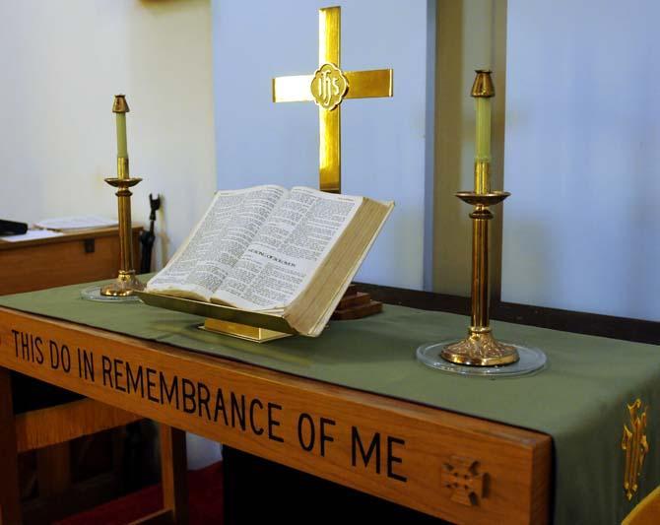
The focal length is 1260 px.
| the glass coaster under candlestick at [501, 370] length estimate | 0.2 m |
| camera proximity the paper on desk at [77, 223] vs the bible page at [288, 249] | the bible page |
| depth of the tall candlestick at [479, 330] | 1.9 m |
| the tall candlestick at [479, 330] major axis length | 0.5 m |
